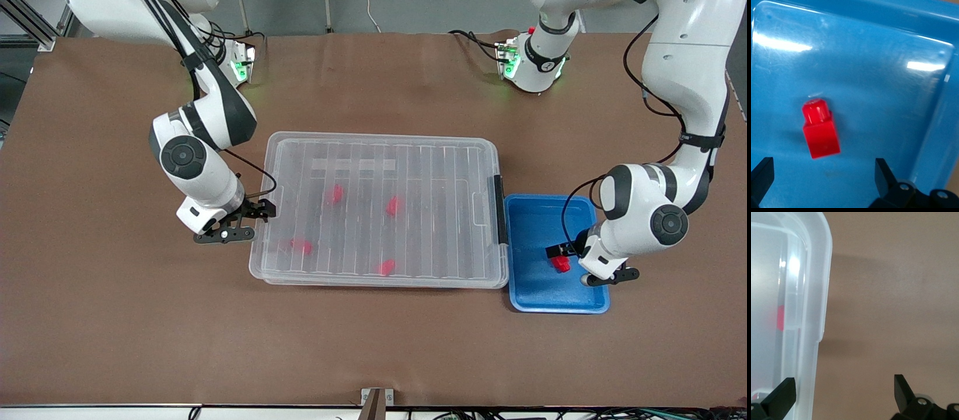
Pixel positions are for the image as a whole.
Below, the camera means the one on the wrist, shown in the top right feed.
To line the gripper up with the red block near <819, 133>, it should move 0.005 meters left and 0.031 meters up.
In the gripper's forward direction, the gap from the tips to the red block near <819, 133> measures 0.011 meters.
